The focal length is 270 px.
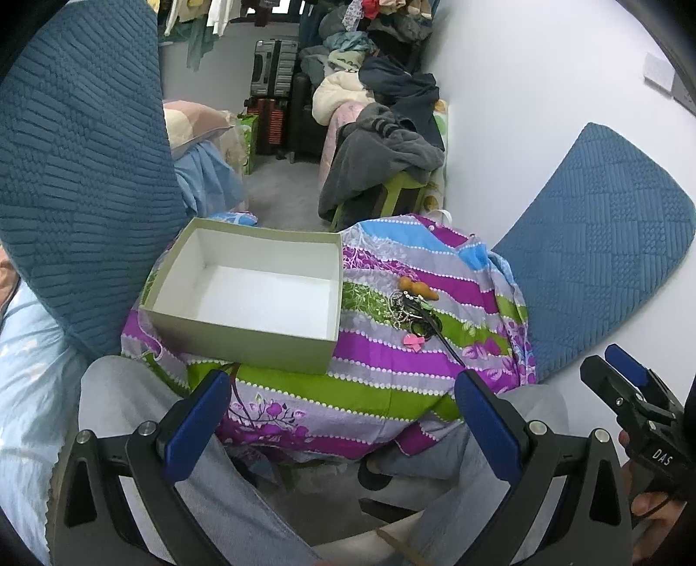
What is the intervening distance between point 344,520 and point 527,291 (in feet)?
2.430

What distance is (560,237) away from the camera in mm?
412

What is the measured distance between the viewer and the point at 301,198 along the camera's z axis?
140.1 centimetres

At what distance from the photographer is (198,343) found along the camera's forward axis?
1.016ft

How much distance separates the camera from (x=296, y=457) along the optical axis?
0.456 metres

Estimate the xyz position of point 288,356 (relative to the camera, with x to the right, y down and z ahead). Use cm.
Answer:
(-6.6, 7.9, 32.0)

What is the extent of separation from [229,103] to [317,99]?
121.1 centimetres

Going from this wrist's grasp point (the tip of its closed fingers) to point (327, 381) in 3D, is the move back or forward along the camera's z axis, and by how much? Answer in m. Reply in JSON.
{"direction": "forward", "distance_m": 0.232}

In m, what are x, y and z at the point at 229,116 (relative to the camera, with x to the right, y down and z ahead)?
(-0.387, -0.607, 0.717)

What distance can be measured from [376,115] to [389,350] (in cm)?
83.8

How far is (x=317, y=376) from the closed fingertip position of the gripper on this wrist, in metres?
0.251

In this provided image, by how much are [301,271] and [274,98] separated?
1.512 meters

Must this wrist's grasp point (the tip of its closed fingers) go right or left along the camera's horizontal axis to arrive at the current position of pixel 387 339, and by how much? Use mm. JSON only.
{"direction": "right", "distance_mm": 74}

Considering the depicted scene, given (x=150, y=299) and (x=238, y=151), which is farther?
(x=238, y=151)

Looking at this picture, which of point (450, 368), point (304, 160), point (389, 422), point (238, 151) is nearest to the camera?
point (389, 422)

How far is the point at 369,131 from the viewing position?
32.93 inches

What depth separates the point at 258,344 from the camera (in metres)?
0.299

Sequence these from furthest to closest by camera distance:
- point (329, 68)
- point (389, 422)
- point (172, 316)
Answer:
point (329, 68), point (389, 422), point (172, 316)

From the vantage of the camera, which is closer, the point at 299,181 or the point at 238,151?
the point at 238,151

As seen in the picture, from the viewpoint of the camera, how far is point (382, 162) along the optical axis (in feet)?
2.610

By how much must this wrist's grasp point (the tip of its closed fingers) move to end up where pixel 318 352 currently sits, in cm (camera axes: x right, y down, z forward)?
(-2.7, 3.5, 17.8)

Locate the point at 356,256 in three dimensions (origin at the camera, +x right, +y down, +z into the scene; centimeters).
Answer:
(2.8, -7.1, 51.9)

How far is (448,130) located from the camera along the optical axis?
96.5 cm

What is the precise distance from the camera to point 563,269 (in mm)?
399

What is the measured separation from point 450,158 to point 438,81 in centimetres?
53.7

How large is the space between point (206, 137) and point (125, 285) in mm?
429

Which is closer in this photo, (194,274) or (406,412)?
(406,412)
